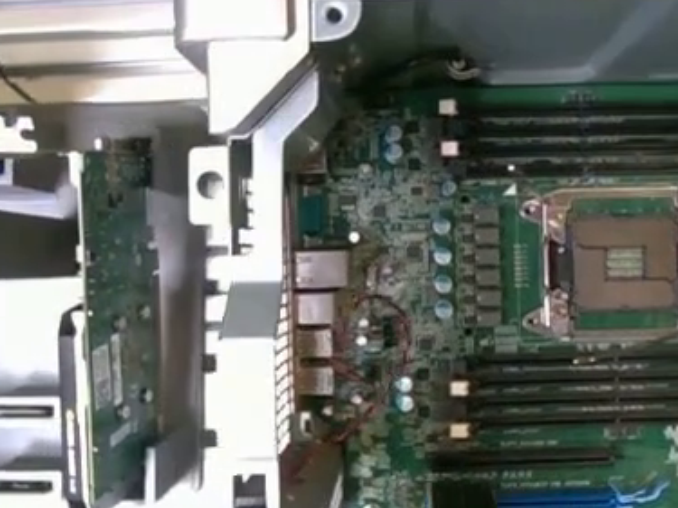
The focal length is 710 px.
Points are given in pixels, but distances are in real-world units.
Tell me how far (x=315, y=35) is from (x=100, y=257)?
0.480 feet

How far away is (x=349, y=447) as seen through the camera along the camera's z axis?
1.179 ft

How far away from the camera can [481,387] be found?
0.350 metres

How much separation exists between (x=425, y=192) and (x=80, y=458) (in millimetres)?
197

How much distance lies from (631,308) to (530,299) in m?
0.051

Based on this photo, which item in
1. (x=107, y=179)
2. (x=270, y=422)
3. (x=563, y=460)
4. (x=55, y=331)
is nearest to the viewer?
(x=270, y=422)

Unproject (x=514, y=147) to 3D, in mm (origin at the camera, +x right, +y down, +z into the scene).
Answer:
(89, -54, 351)

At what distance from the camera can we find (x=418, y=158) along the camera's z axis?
35.7 centimetres

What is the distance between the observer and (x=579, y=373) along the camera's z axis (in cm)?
34.7

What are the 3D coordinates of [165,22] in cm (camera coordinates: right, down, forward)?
(-9.3, -12.5, 39.1)

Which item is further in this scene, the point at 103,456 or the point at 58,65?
the point at 58,65

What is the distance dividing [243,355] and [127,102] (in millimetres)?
227

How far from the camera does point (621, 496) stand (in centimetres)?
33.4

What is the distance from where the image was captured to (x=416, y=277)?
35.7 centimetres

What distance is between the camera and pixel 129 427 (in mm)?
333

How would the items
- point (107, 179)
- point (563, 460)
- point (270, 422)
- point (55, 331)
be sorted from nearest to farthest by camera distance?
point (270, 422), point (107, 179), point (563, 460), point (55, 331)

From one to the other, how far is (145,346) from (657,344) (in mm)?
249

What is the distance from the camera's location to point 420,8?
0.246 meters

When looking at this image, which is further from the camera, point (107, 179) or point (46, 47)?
point (46, 47)

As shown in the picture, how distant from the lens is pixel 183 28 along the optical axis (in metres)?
0.217

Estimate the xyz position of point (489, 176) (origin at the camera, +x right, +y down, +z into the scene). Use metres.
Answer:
(0.076, -0.039, 0.353)

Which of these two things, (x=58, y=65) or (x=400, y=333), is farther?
(x=58, y=65)

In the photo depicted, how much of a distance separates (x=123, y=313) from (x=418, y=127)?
0.165 metres
